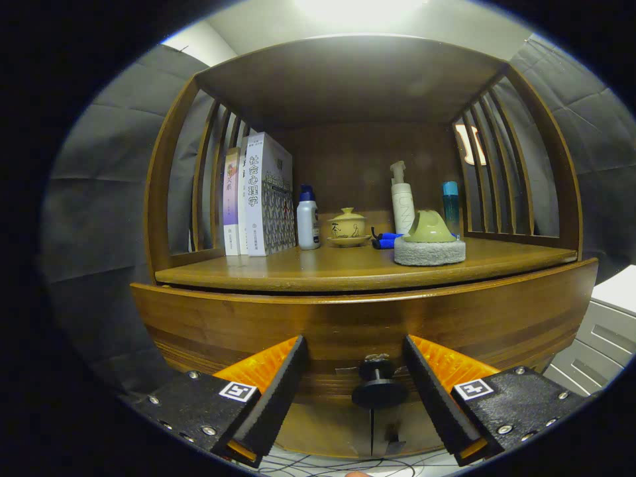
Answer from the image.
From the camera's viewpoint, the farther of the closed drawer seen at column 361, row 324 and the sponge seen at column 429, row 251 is the sponge.
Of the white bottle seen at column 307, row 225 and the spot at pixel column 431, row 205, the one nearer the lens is the white bottle seen at column 307, row 225.
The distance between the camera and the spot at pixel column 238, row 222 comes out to 38.2 cm.
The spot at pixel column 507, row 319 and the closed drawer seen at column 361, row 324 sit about 12.6 cm from each other.
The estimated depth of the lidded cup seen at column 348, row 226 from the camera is 39.9 cm.
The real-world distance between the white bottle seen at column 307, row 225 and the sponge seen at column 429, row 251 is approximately 26.4 cm.
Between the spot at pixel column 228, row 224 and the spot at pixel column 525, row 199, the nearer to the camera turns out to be the spot at pixel column 525, row 199.
